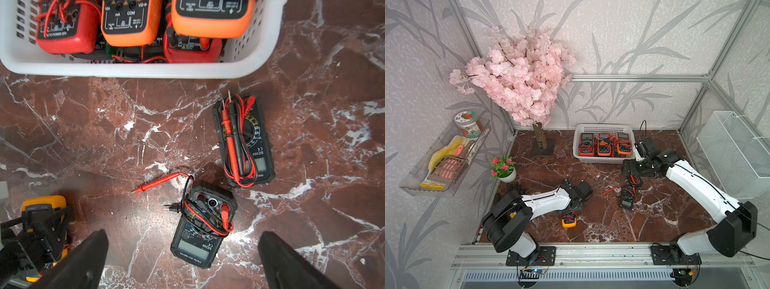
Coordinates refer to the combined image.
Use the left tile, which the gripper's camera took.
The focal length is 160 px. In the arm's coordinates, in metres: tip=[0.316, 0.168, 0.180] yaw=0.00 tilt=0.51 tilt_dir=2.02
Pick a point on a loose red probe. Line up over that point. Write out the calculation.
Loose red probe: at (158, 181)
Where the gripper would land: (205, 184)
Gap right in the picture ~ -0.081 m
Gap up in the picture ~ -0.007 m
Picture right, in the arm's axes = (cos(yaw), sin(yaw)) = (cos(0.00), sin(0.00)) = (1.000, 0.000)
Picture up, in the arm's axes = (-sin(yaw), cos(yaw)) = (0.000, 1.000)
Move = gap right * picture right + gap up * picture up = -0.081 * (1.000, 0.000) + (-0.007) * (0.000, 1.000) = (-0.081, -0.007) m
New position = tip + move = (0.316, 0.168) + (-0.081, -0.007) = (0.235, 0.161) m
Length of the move = sqrt((-0.081)**2 + (-0.007)**2) = 0.081 m
Already lined up (within 0.02 m)? 0.081 >= 0.02, so no
